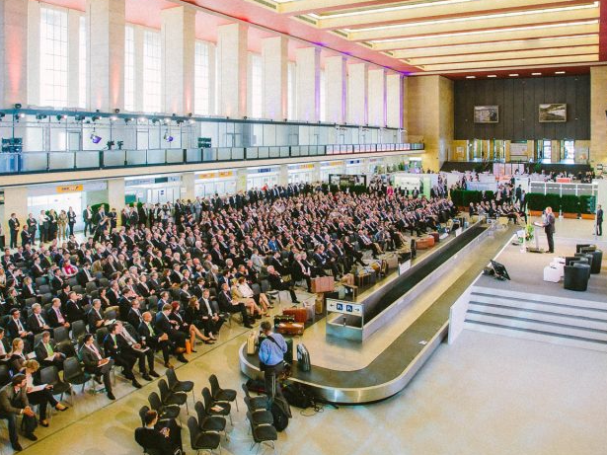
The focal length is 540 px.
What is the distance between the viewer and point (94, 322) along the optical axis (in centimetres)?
890

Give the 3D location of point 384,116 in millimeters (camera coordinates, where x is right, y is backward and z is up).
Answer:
(6396, -43030, 8884)

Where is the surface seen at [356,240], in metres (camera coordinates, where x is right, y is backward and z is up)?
(1.60, -16.63, -0.37)

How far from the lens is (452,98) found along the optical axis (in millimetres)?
50616

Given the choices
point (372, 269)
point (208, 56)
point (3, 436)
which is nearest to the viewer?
point (3, 436)

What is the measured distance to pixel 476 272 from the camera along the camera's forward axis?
15101 mm

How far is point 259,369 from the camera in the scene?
27.9 ft

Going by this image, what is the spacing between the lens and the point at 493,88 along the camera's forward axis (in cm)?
4898

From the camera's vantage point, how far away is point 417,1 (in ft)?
78.2

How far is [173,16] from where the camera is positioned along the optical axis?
75.0 feet

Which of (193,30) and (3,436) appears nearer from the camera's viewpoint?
(3,436)

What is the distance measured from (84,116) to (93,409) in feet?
46.6

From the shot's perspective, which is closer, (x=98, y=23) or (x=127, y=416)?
(x=127, y=416)

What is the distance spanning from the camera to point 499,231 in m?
22.6

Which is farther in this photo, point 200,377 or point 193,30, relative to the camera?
point 193,30

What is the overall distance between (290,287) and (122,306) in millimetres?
4406

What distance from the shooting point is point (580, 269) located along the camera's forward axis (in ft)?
42.9

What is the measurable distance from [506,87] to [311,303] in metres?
43.4

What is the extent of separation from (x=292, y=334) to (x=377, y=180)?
22300mm

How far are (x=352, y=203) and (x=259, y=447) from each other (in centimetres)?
1728

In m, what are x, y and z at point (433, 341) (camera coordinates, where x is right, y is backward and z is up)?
(2.37, -10.18, -2.06)

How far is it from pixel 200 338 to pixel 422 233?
12.1m

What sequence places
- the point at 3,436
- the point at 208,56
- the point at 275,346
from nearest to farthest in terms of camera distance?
the point at 3,436
the point at 275,346
the point at 208,56
